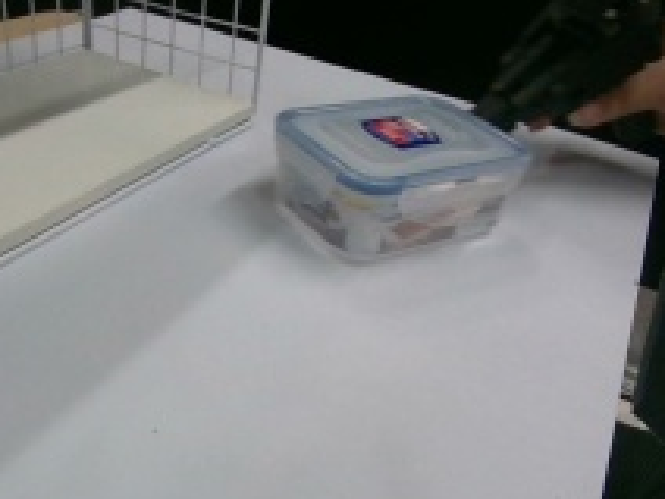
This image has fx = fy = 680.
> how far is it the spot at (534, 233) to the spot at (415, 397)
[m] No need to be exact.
0.17
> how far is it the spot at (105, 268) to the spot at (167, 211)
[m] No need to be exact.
0.06
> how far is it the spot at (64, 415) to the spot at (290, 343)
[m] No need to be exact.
0.10
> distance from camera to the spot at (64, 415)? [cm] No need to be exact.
23
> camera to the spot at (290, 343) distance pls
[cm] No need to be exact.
29
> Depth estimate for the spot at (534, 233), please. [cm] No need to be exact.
41
